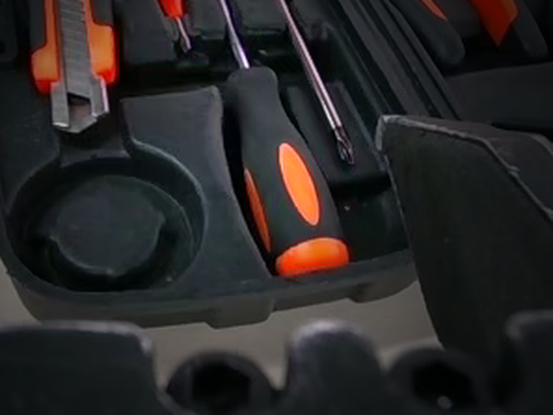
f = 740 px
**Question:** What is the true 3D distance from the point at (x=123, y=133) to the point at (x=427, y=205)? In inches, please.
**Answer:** 6.2 inches

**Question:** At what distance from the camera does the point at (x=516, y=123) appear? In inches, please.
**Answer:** 10.4 inches

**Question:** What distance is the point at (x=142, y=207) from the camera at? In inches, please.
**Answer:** 9.0 inches

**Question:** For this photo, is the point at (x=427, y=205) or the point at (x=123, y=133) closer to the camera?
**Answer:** the point at (x=427, y=205)

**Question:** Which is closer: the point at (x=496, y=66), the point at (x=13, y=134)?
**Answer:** the point at (x=13, y=134)

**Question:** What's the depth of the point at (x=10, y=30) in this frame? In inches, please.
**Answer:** 9.7 inches

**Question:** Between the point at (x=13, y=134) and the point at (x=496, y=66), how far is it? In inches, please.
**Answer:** 6.9 inches

